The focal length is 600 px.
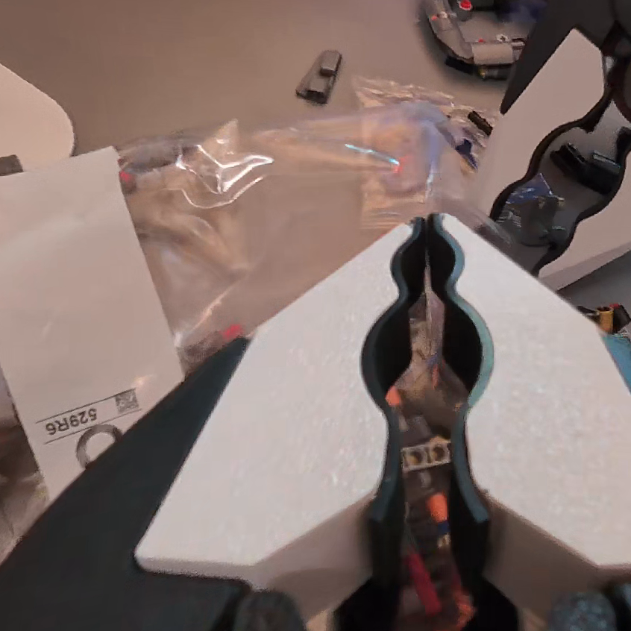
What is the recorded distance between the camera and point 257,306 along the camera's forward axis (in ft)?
0.722

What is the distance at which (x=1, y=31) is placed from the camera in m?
0.282

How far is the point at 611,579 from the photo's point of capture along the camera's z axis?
5.9 centimetres

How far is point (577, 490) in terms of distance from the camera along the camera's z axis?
6.7 cm

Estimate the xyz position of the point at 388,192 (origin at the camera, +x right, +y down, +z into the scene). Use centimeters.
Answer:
(3.3, -5.3, 25.3)

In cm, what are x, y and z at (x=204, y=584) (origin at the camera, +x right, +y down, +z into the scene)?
(-1.0, 2.7, 6.7)

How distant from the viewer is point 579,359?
85 millimetres

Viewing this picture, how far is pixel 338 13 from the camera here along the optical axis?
32.1cm

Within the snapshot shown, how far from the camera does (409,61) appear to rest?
314 millimetres

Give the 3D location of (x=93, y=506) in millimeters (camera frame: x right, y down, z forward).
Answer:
(-24, 22, 77)

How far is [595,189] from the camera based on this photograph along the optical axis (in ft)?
0.956

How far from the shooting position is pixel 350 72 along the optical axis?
11.93 inches
